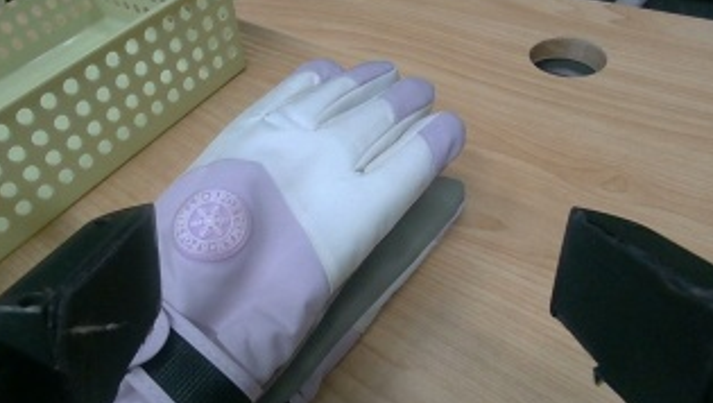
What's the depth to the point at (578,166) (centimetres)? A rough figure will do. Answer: 29 centimetres
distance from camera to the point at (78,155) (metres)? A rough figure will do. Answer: 0.28 metres
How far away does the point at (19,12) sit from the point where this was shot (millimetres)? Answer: 397 millimetres
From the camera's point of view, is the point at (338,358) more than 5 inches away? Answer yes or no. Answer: Yes
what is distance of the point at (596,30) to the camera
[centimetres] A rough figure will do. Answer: 38 centimetres
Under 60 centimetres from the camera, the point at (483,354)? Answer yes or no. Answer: Yes
